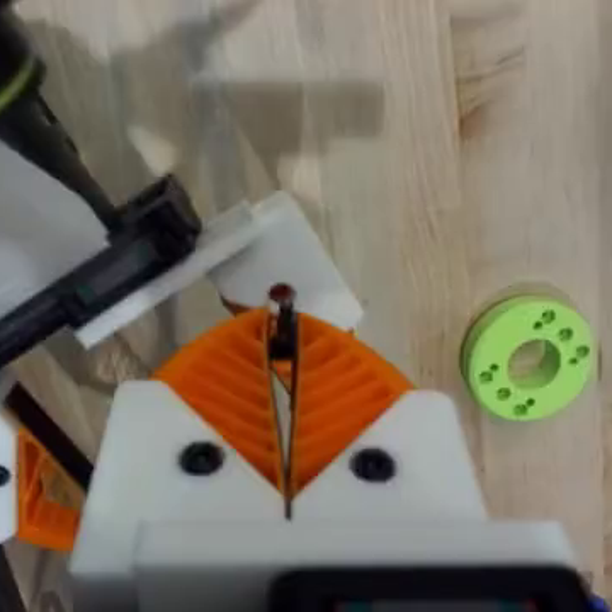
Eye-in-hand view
Prompt: open gripper how much for the lime-green disc at (529,342)? Measure in cm. Roughly is fine.
Response: 9

